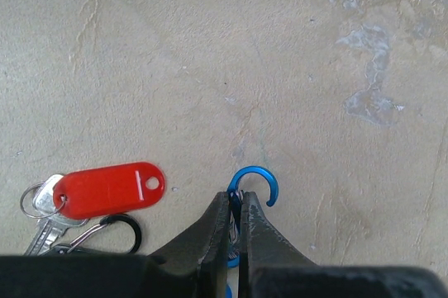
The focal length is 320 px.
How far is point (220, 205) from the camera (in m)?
0.121
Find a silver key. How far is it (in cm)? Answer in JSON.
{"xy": [54, 227], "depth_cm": 14.6}
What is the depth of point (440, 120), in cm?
19.4
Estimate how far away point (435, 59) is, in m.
0.194
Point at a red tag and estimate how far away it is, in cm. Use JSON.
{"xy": [112, 190], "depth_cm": 14.9}
